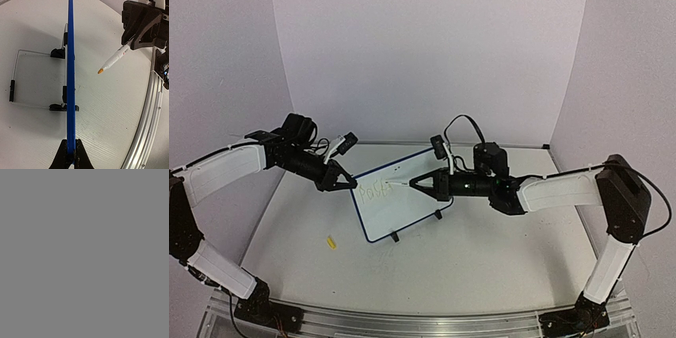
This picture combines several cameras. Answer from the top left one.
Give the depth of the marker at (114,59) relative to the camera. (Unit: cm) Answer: 14 cm.
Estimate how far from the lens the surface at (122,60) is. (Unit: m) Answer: 0.46 m.
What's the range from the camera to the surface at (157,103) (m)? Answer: 0.45 m.
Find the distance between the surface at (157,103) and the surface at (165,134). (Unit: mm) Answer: 150 mm.
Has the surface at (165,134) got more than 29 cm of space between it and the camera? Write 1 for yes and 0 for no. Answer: 1
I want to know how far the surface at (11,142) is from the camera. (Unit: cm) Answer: 22 cm.
